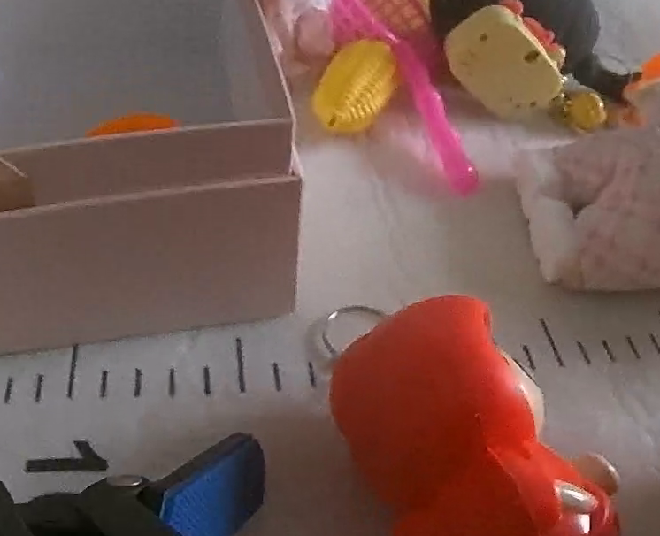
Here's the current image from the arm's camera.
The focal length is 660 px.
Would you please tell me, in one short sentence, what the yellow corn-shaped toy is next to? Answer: The yellow corn-shaped toy is next to a bright pink handle-like piece.
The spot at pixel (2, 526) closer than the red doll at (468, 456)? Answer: yes
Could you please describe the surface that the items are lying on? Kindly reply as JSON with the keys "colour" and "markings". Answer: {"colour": "white or pale grey", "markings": "black ruler-like lines"}
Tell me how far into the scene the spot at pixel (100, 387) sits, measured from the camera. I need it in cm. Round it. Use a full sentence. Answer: In camera coordinates, the spot at pixel (100, 387) has a depth of 17 centimeters.
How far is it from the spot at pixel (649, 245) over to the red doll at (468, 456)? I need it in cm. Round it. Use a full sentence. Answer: The distance from the spot at pixel (649, 245) to the red doll at (468, 456) is 13 centimeters.
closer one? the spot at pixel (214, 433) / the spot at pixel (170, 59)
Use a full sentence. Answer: In the comparison between the spot at pixel (214, 433) and the spot at pixel (170, 59), the closer to the camera is the spot at pixel (214, 433).
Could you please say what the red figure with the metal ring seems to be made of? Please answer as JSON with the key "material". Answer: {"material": "plastic or rubbery vinyl"}
